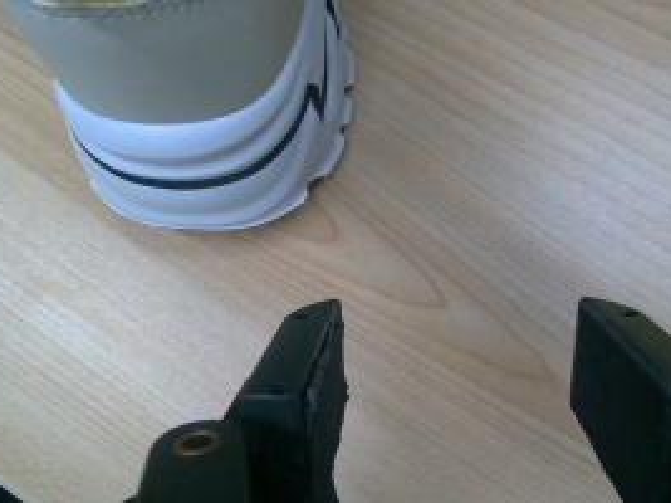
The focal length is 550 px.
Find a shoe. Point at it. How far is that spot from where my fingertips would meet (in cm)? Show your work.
Where the fingertips would meet: pixel (456, 333), depth: about 11.2 cm
Shoe: pixel (204, 81), depth: about 12.1 cm
Forward = object depth - fingertip depth = 12.1 - 11.2 = 0.9 cm
Right of the fingertips: about -5.5 cm
Down from the fingertips: about -5.5 cm
Distance = sqrt(forward^2 + right^2 + down^2) = sqrt(0.9^2 + (-5.5)^2 + (-5.5)^2) = 7.8 cm
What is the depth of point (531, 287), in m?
0.169
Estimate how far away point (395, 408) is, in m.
0.165
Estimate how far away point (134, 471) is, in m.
0.162
